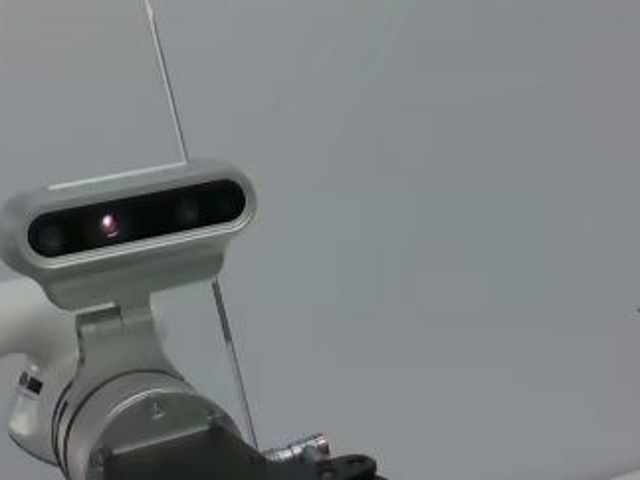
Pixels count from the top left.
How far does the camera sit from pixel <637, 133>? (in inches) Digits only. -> 37.0
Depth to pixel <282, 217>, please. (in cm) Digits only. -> 88.1
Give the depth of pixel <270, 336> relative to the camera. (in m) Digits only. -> 0.878
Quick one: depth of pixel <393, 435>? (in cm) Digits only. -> 89.4
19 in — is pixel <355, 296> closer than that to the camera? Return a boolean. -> False
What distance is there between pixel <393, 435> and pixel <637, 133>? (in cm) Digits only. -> 30.2
